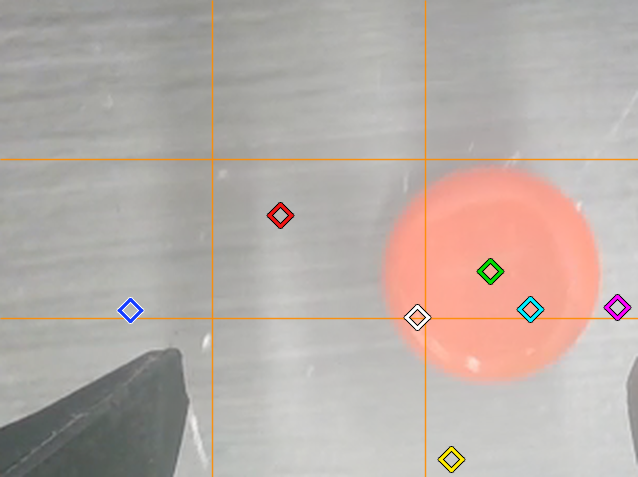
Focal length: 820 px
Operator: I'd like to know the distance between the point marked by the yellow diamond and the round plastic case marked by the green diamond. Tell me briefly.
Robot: Around 5.6 centimeters.
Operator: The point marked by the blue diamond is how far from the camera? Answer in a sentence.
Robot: That's 20.7 centimeters.
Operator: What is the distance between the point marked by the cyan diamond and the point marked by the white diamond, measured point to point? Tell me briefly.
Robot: Just about 2.5 centimeters.
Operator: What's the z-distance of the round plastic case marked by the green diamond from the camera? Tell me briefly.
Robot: 17.5 centimeters, roughly.
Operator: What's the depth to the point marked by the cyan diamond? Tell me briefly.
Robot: 17.5 centimeters or so.
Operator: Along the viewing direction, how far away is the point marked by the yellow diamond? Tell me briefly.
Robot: Around 20.3 centimeters.
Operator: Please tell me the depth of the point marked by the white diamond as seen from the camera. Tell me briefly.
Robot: Maybe 17.9 centimeters.
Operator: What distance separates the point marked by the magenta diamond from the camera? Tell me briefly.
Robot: 19.2 centimeters or so.
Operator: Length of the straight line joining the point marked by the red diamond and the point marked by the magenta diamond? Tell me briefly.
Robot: Roughly 8.5 centimeters.
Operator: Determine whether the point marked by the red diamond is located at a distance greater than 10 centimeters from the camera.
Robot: yes
